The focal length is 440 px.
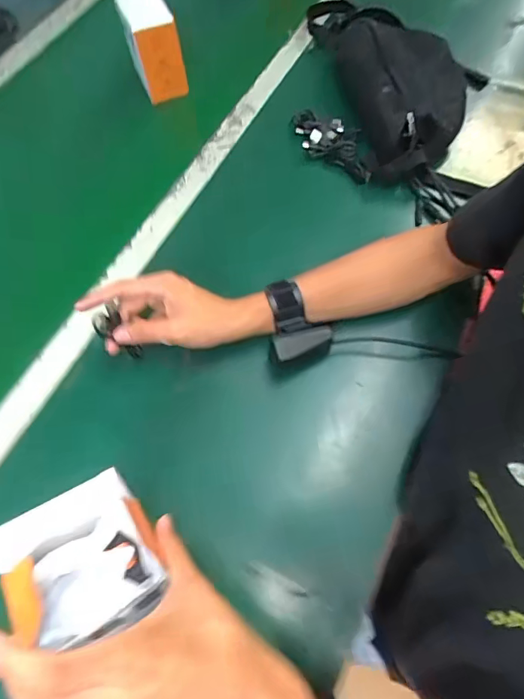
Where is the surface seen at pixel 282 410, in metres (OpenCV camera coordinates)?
(0.027, 0.082, 0.601)

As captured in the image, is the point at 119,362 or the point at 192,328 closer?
the point at 192,328

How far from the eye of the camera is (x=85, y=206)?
109.3cm

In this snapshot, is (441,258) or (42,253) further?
(42,253)

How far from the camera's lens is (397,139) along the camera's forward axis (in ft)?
1.978

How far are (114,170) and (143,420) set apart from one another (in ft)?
2.704

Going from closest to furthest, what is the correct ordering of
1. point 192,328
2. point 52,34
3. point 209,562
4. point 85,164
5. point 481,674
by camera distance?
point 481,674 → point 192,328 → point 209,562 → point 52,34 → point 85,164

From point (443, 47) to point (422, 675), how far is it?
0.737 m

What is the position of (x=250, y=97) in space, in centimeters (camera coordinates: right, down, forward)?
(-1.8, -40.1, 71.0)

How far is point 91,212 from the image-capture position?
1116 mm

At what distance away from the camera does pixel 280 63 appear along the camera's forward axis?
2.469 feet

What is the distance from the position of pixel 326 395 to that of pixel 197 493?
0.214m

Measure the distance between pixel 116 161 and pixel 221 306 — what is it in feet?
2.737

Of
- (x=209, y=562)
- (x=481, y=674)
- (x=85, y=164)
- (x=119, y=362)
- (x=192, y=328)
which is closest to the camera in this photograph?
(x=481, y=674)

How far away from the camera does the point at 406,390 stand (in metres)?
0.597

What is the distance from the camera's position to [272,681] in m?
0.279

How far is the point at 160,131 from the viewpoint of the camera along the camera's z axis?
1.123 meters

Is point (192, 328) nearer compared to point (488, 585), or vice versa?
point (488, 585)

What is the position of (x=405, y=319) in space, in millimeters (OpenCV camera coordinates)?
(172, -36, 533)

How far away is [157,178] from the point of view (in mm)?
1303

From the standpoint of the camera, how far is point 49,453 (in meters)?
0.499

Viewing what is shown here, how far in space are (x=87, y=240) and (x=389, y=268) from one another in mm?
910

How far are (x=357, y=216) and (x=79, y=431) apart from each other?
0.468 metres
